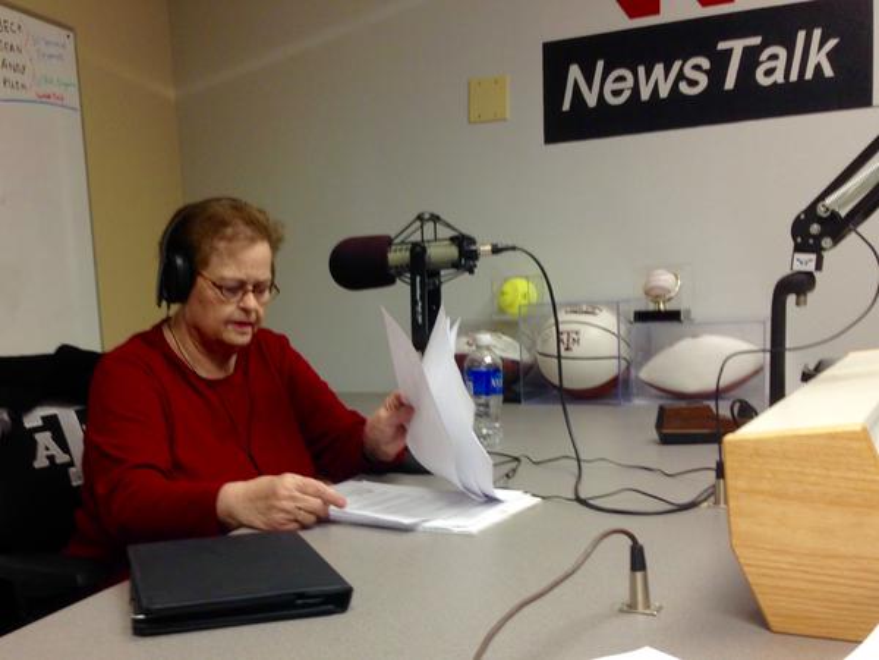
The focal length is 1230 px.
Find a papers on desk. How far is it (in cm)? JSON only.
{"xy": [425, 508], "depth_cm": 171.3}
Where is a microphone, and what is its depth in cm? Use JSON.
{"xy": [397, 258], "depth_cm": 195.0}
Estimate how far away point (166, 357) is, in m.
1.975
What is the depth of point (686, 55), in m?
2.649
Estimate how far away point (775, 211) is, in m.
2.602
